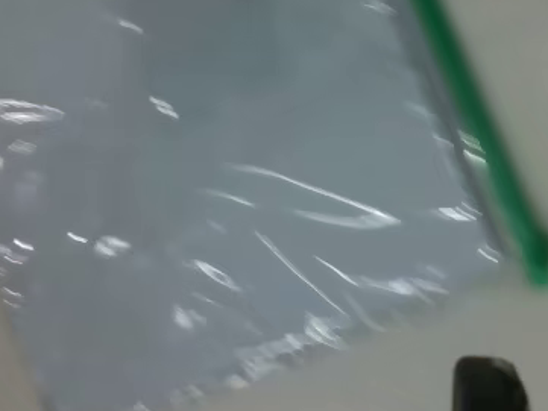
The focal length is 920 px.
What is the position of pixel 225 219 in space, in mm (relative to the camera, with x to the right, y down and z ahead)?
(-20, 6, 382)

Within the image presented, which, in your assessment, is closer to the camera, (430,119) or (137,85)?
(430,119)

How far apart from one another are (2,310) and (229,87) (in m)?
0.157

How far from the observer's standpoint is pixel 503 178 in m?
0.336

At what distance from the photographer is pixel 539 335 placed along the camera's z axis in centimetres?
34.3

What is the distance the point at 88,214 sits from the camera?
1.337 ft

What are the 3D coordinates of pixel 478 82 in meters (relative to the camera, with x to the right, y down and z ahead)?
(0.075, -0.045, 0.332)

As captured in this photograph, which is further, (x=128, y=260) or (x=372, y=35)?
(x=128, y=260)

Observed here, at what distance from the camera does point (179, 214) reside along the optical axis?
390mm

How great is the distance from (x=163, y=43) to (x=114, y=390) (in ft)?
0.512

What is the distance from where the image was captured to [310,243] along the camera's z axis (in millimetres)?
370

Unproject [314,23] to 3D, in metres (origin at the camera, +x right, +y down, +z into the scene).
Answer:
(0.016, -0.070, 0.352)

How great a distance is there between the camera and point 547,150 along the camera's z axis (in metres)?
0.328

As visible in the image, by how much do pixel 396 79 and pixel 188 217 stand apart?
10.7cm

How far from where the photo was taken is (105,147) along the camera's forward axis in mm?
398

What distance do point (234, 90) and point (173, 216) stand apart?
61 millimetres

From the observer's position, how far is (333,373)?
1.239 feet

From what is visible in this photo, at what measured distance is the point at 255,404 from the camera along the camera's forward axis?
1.293 feet

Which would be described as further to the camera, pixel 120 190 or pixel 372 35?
pixel 120 190

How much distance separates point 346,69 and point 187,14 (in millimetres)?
71

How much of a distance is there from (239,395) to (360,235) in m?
0.091
